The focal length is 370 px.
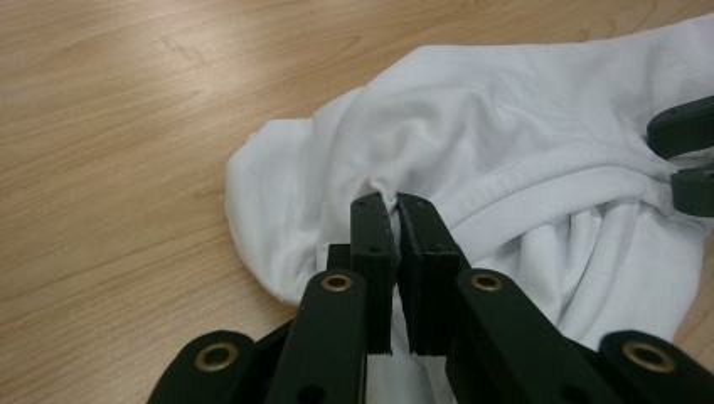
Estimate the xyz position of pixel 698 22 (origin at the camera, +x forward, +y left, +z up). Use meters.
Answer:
(0.228, -0.213, 0.112)

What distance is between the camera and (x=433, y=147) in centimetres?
13.0

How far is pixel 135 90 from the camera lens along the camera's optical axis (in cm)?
17.6

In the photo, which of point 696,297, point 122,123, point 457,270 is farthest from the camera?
point 122,123

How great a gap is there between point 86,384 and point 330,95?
5.98 inches

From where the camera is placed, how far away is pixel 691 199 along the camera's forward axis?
0.456ft

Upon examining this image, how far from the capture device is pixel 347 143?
0.141m

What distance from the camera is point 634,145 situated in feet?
0.565

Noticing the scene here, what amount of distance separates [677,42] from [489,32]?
10.8 cm

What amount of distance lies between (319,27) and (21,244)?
179mm

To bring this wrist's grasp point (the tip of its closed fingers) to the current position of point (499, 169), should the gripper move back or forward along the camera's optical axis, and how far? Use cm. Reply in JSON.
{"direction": "forward", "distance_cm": 2.5}

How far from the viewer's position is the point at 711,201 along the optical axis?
0.142 m

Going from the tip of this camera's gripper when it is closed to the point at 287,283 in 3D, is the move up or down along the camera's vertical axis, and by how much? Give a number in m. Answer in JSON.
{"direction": "down", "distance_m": 0.018}

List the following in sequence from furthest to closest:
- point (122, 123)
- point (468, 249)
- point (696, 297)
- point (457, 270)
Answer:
point (122, 123) > point (696, 297) > point (468, 249) > point (457, 270)

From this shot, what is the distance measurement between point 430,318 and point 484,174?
75 millimetres

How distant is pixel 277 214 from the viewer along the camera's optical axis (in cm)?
13.4

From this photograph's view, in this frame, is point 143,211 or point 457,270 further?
point 143,211

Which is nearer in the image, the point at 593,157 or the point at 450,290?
the point at 450,290

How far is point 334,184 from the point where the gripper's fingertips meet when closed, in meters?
0.029

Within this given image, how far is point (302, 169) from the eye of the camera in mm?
154

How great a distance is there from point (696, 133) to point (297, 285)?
0.187m

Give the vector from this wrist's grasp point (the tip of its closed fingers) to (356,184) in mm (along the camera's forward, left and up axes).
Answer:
(15, 10, 14)

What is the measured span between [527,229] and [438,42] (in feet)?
0.487

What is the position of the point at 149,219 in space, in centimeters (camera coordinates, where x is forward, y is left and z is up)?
(14.0, 8.0, -0.7)

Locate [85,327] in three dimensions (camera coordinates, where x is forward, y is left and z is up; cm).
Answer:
(11.7, 8.8, -4.0)

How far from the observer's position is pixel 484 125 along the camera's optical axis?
0.148 m

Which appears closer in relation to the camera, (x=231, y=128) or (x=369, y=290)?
(x=369, y=290)
